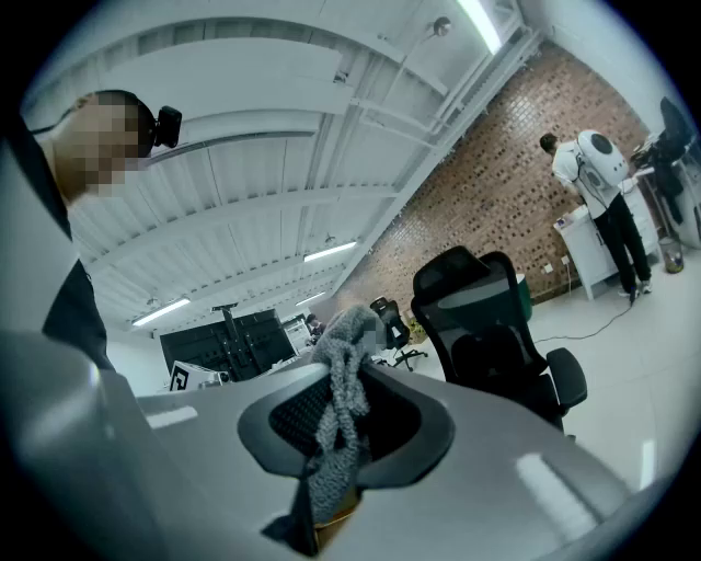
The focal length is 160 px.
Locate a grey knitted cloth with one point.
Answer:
(342, 405)

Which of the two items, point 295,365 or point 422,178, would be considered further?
point 422,178

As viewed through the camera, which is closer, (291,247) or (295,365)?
(295,365)

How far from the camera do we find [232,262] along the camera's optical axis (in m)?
2.473

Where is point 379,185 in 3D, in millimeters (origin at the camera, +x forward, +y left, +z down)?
(2679, -488, -1704)

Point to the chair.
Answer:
(494,328)

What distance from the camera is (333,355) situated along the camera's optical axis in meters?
0.099

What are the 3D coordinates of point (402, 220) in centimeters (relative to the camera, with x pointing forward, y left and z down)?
(302.5, -97.8, -118.0)

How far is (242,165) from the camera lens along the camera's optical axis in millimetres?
1266

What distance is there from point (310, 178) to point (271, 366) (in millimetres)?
2210

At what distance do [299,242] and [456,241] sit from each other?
275.9cm

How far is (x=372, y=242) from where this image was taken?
3842 millimetres

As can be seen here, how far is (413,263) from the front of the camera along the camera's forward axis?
3144 millimetres

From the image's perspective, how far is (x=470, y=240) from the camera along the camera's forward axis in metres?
2.125

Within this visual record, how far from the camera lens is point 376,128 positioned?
5.165ft

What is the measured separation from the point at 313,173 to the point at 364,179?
892 mm

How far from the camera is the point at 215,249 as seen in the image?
1.989 meters

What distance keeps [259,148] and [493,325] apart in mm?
2169

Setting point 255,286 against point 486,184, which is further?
point 255,286
